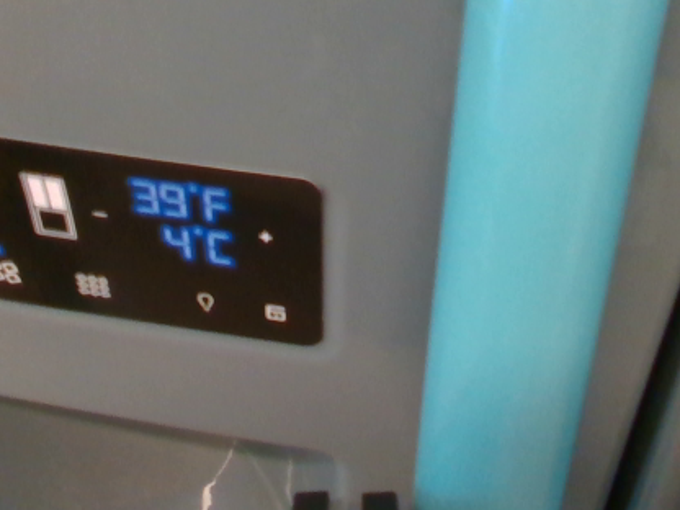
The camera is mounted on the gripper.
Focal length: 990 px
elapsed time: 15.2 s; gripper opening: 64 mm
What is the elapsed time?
15.2 s
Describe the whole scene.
A grey appliance front, likely a refrigerator, has a black control panel with blue digits and white icons. A thick turquoise vertical bar, which looks like a handle, stands to the right of the panel. Two small dark tips, probably the gripper's, show at the bottom edge.
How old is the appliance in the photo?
The photo can't show how old the appliance is.
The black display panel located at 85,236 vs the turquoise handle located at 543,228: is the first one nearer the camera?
No
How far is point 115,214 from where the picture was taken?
Point 115,214 sits 16.2 centimetres from the camera.
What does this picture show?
It shows a close-up of a grey appliance, likely a fridge, with a lit control panel and a turquoise bar like a handle.
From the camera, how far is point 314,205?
The distance from the camera to point 314,205 is 15.2 centimetres.
